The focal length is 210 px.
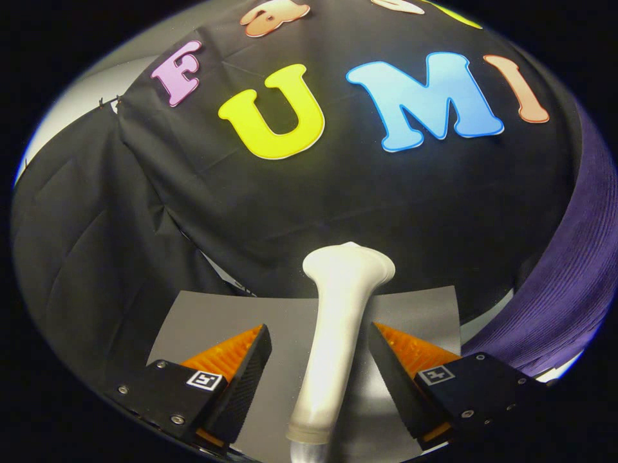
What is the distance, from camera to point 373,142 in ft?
1.647

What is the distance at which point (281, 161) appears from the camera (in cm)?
61.2

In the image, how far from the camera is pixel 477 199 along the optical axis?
452 millimetres

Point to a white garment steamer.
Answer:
(340, 283)

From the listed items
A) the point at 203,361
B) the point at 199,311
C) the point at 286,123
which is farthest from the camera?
the point at 286,123

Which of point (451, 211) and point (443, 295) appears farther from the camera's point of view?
point (451, 211)

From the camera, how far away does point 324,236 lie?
687 millimetres

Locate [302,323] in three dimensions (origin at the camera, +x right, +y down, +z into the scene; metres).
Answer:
(-0.008, 0.130, 0.238)

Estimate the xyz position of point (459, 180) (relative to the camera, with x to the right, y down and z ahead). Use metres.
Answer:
(0.405, -0.165, 0.449)

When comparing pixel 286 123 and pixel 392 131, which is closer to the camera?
pixel 392 131

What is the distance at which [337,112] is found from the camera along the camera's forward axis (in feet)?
1.578

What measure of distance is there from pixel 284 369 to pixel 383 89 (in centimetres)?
65.9

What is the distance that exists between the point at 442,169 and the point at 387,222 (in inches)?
9.50

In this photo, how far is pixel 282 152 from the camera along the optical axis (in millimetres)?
597

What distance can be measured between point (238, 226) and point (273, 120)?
1.494ft

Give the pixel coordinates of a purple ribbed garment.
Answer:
(579, 257)

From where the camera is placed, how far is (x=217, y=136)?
1.923 ft

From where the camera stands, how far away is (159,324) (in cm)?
68.3

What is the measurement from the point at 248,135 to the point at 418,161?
0.502 m

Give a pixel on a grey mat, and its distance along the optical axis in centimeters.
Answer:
(205, 316), 32.7 centimeters
